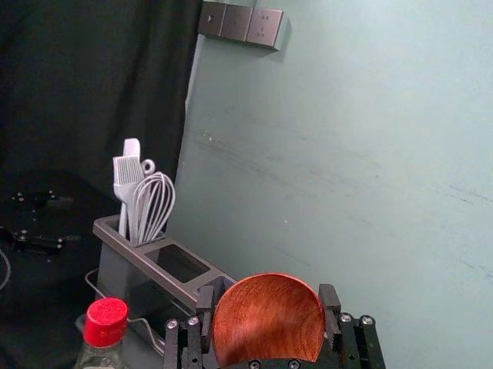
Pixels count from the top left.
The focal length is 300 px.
Prompt: Grasp planning: width of the red cap?
[a] 0.4 centimeters
[b] 1.6 centimeters
[c] 0.8 centimeters
[d] 3.0 centimeters
Response: d

Prompt: If I'm looking through this camera, how far away is the red cap?
[a] 10.6 centimeters
[b] 22.6 centimeters
Response: b

